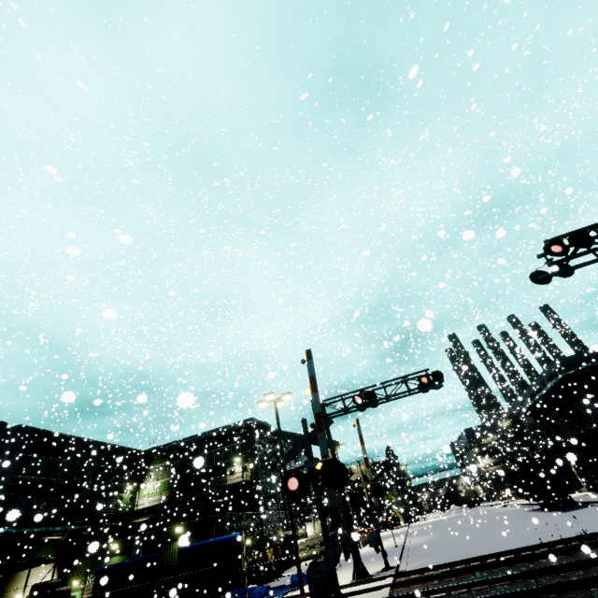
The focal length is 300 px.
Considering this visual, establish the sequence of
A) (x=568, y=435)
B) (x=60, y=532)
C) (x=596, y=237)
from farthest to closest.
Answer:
(x=568, y=435) → (x=60, y=532) → (x=596, y=237)

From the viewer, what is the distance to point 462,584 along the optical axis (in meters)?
9.49

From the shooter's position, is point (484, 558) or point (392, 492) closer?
point (484, 558)

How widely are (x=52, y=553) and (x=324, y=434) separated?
1347 inches

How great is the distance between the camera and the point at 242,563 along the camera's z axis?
26.2 metres

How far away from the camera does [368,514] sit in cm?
6334

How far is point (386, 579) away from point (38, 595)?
72.0 feet

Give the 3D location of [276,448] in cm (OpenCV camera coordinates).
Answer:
(-326, 2138, 4262)

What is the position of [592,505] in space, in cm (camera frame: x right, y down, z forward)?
(2284, 1601, 2323)

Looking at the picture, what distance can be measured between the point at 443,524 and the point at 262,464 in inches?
1058

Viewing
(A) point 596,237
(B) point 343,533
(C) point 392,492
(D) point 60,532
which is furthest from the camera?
(C) point 392,492

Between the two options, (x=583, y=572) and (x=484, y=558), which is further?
(x=484, y=558)

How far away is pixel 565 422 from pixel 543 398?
13.2ft

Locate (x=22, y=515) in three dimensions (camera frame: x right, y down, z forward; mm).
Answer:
(-23678, 18549, 25641)

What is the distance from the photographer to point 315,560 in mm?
7543

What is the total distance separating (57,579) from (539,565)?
2767 centimetres

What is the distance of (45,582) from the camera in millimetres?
19125

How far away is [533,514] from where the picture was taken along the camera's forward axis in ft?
90.2

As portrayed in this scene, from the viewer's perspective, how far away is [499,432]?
71.8 meters

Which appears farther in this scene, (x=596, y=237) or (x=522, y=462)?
(x=522, y=462)

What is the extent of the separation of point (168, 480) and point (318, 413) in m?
37.1

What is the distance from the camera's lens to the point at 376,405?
19.1m

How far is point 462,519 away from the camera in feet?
135
